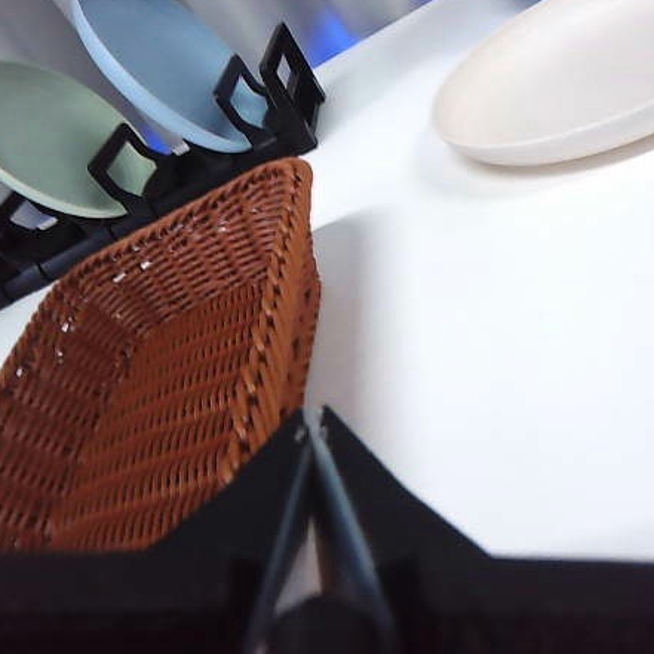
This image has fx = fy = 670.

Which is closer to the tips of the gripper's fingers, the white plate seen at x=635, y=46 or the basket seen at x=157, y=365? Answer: The basket
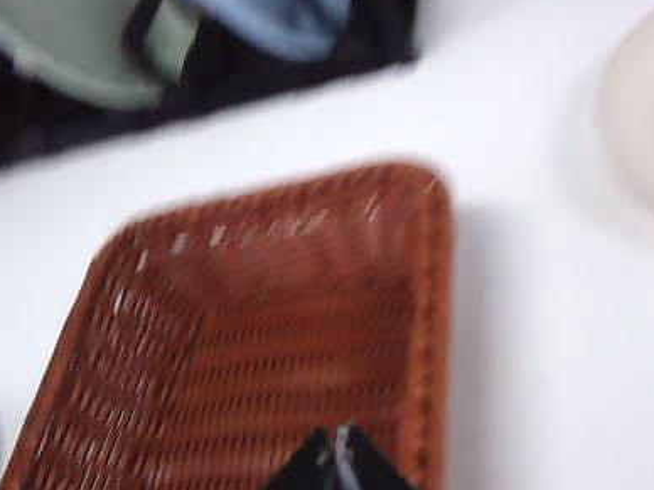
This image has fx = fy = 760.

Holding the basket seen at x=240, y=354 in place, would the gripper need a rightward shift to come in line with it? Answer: No
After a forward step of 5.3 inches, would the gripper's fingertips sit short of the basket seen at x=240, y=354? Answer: Yes
